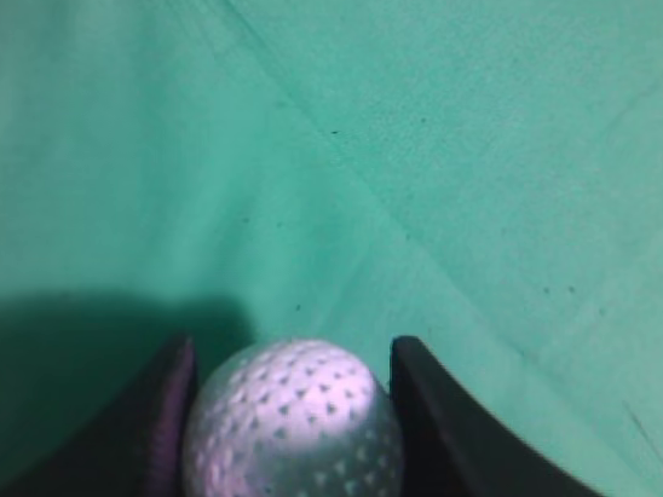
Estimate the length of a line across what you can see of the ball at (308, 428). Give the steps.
Real size: about 3.5 cm
Opposite edges: (186, 428), (398, 428)
Apparent size = 398 - 186 = 212 px
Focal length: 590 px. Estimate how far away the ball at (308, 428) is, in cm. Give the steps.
Depth = focal length * real size / apparent size = 590 * 3.5 / 212 = 9.7 cm
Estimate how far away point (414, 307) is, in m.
0.185
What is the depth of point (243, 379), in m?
0.104
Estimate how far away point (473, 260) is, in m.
0.186
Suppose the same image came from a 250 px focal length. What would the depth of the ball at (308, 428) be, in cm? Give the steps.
Depth = focal length * real size / apparent size = 250 * 3.5 / 212 = 4.1 cm
